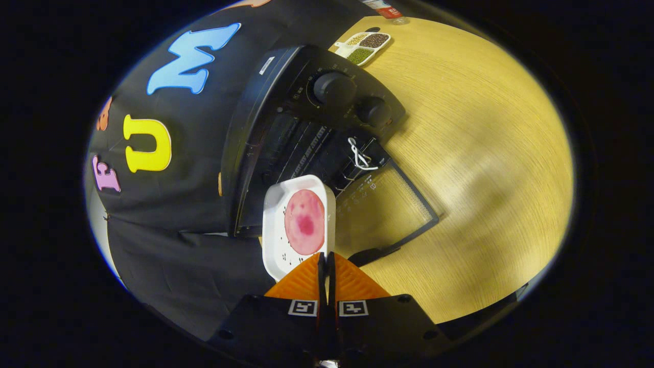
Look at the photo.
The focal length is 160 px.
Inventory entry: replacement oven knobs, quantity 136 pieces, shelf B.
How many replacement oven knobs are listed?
136 pieces

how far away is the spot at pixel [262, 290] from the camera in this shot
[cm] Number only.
57.1

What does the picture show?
A gripper with orange fingers is near a white tray holding a round pink item, beside a black toaster oven with its door open on a wooden table.

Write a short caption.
A robot gripper works beside a black appliance and colorful letters.

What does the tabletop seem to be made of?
Light wood or wood laminate

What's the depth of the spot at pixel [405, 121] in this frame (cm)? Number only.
21.3

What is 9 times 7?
63

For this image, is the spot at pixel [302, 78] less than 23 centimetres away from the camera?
yes

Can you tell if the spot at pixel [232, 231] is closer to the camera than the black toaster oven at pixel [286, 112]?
no

